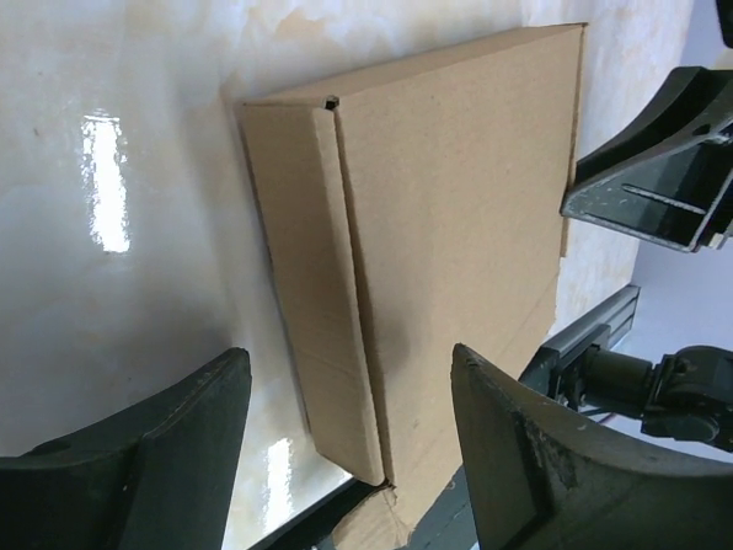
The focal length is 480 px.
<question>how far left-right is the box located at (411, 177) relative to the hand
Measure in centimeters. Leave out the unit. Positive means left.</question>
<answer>-1.8</answer>
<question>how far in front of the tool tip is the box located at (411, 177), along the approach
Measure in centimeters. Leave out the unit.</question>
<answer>3.6</answer>
